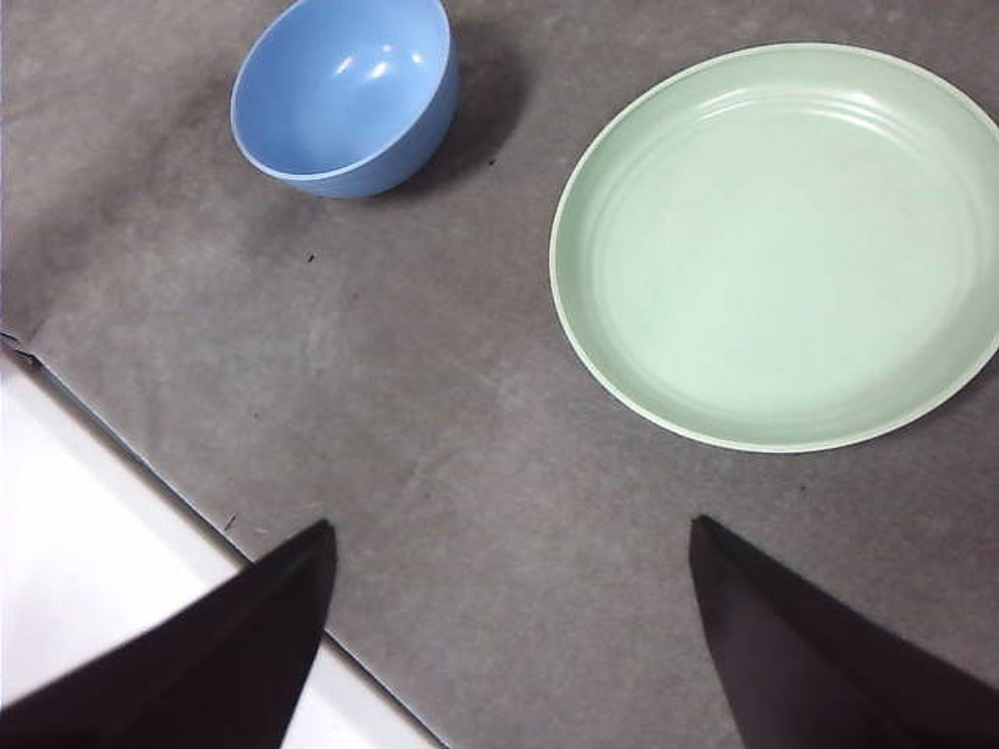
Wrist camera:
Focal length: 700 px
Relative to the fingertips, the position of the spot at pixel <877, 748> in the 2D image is lower.
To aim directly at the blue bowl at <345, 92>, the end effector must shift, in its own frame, up.
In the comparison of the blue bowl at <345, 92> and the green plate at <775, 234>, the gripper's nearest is the green plate.
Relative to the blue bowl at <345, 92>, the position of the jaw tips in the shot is lower.
